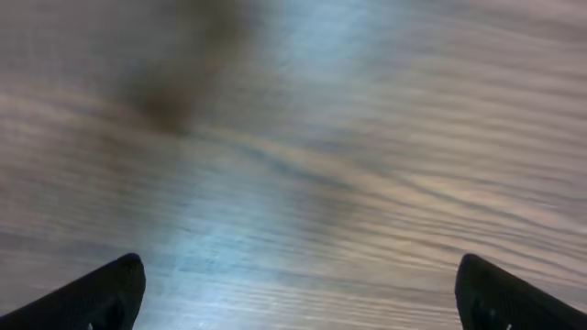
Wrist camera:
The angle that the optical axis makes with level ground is 68°.
